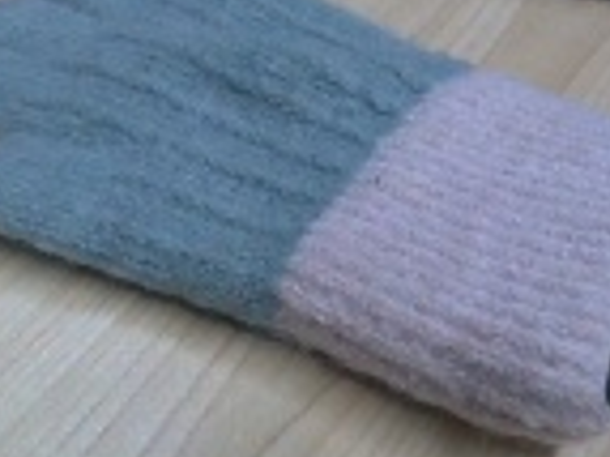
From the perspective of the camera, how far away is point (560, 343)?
146 millimetres

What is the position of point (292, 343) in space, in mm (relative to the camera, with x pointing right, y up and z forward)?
(-3, -20, 164)

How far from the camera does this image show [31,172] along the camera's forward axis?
170 millimetres

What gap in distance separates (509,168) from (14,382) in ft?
0.31

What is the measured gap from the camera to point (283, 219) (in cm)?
16.6

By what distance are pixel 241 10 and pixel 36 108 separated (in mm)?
57

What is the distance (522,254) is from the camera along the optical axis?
0.16 metres

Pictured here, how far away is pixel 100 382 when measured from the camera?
0.15 meters

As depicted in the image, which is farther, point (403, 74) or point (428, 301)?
point (403, 74)

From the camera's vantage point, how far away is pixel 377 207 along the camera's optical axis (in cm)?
16.6

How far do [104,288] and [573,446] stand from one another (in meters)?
0.08

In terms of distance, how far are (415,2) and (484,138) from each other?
0.09m

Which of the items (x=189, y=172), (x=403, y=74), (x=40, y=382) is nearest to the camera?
(x=40, y=382)

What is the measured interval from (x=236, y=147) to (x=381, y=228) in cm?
3.5

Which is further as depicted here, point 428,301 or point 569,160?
point 569,160

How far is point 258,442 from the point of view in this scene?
14.8 cm

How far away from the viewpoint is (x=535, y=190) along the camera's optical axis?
0.560 feet

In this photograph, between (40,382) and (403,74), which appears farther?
(403,74)

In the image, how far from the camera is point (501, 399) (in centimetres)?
14.6

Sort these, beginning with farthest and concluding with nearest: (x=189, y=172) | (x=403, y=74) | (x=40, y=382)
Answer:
(x=403, y=74)
(x=189, y=172)
(x=40, y=382)

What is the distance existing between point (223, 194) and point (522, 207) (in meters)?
0.05

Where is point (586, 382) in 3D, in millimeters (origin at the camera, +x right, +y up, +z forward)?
(38, -21, 142)

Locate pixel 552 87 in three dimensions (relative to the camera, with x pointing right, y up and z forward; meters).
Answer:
(0.055, 0.033, 0.232)
